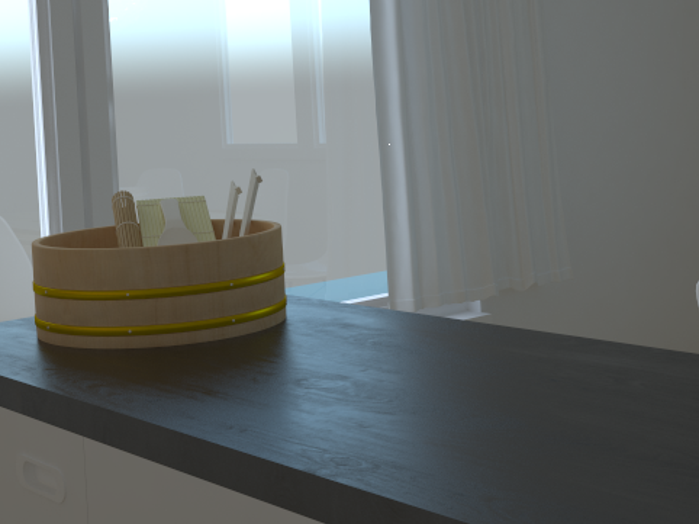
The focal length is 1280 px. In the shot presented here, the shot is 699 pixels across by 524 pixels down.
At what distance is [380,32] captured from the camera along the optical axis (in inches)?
151

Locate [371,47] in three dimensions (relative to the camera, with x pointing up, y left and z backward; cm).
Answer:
(65, -7, -383)

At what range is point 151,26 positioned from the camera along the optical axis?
3.47 m

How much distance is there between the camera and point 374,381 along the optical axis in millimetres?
1509

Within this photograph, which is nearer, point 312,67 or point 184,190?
point 184,190

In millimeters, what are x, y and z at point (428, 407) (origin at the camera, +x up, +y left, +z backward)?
(-150, -82, -1375)

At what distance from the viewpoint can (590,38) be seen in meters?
4.51

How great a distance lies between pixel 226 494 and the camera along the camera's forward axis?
4.18 ft

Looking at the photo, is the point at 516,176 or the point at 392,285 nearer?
the point at 392,285

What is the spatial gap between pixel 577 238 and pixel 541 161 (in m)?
0.38

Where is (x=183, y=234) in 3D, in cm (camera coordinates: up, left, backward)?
(4, 26, -204)

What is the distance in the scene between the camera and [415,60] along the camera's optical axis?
12.7ft

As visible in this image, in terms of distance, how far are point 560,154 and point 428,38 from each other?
0.80 metres

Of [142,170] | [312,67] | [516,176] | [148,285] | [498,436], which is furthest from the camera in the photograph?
[516,176]

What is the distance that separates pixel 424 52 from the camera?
3.86 meters

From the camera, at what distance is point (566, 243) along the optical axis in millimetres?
4353

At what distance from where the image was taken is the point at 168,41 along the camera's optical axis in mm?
3510

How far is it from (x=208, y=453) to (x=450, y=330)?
575mm

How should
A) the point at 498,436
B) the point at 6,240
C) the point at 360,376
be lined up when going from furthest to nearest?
the point at 6,240, the point at 360,376, the point at 498,436

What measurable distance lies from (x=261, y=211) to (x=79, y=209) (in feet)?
2.01

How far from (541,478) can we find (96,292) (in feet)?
2.79

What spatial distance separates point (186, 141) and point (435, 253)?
0.85 metres

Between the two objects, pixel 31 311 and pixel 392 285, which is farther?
pixel 392 285
